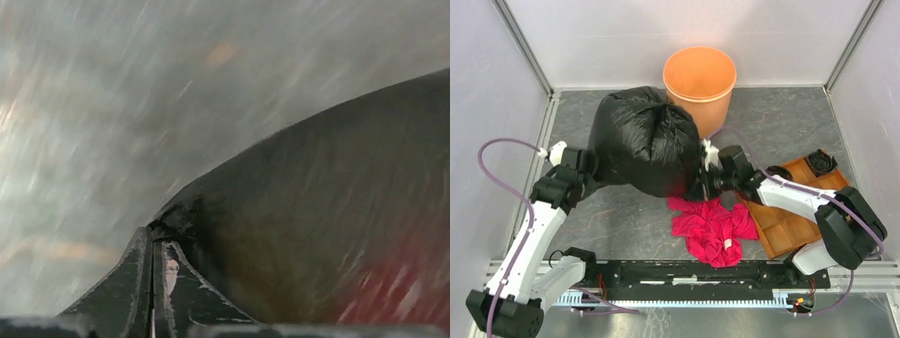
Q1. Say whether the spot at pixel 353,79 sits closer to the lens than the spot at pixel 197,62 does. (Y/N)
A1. N

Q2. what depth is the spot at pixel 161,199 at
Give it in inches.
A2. That's 12.9 in.

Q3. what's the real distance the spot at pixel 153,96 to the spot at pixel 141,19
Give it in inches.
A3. ~2.2 in

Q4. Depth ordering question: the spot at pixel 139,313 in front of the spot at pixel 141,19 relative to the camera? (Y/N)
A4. Y

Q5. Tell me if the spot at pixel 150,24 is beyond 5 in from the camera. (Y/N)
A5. Y

